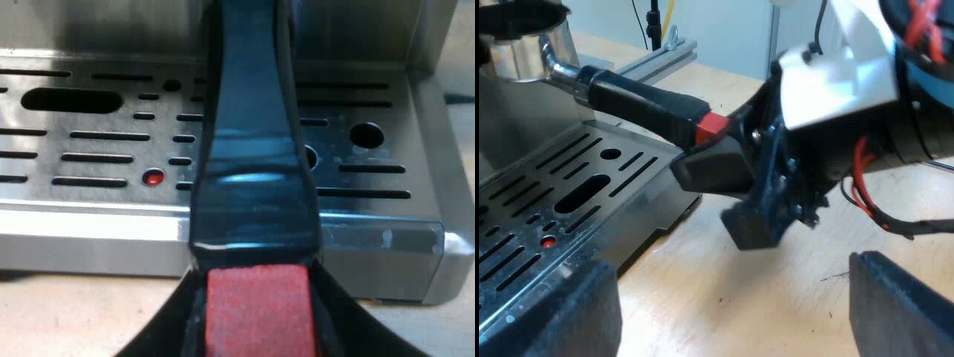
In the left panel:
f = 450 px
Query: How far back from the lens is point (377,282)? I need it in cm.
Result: Estimated at 22.8 cm.
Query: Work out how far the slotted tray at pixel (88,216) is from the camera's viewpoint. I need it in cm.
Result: The slotted tray at pixel (88,216) sits about 22.2 cm away.
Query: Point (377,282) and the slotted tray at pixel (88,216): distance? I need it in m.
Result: roughly 0.146 m
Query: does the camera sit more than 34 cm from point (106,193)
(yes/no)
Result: no
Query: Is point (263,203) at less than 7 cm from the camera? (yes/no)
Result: no
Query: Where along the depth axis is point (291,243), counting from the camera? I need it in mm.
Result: I'd say 86 mm.
